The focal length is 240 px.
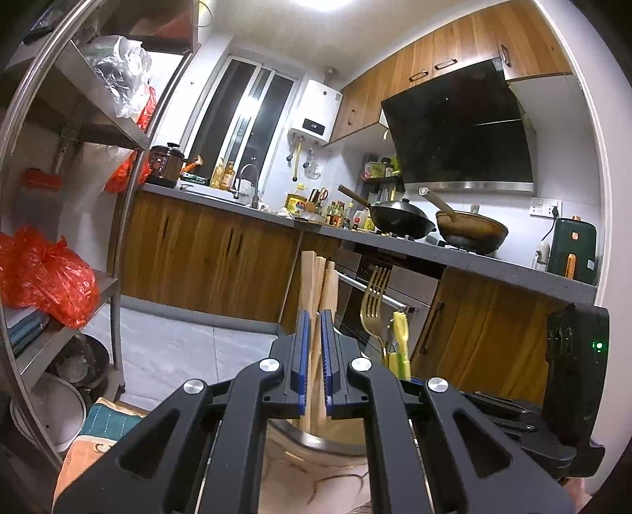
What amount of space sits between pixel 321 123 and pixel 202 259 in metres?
1.47

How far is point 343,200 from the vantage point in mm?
1918

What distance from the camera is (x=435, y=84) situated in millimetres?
891

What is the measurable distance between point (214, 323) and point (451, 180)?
5.457ft

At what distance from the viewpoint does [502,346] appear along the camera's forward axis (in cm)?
38.9

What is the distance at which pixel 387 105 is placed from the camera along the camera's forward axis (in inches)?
49.29

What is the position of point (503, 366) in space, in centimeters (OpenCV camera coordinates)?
(41.6, 23.2, 36.9)

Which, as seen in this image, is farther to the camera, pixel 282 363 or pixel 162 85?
pixel 162 85

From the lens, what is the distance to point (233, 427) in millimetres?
51

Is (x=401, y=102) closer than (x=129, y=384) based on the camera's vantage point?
No

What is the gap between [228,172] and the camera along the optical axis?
1866mm

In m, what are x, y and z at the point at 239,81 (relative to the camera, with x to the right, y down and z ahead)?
(-0.686, -1.675, 1.763)

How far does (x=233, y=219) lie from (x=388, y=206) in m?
0.87

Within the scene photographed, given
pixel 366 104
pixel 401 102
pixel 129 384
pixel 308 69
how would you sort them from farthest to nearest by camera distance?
1. pixel 308 69
2. pixel 366 104
3. pixel 401 102
4. pixel 129 384

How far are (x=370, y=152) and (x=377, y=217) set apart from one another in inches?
37.53

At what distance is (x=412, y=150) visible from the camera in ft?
4.21

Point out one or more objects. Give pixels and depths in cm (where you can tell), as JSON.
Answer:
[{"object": "wooden sticks", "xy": [316, 285], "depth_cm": 14.5}, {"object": "yellow utensil", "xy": [401, 340]}, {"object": "steel shelf rack", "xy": [103, 285]}]

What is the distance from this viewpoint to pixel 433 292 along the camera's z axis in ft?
2.00
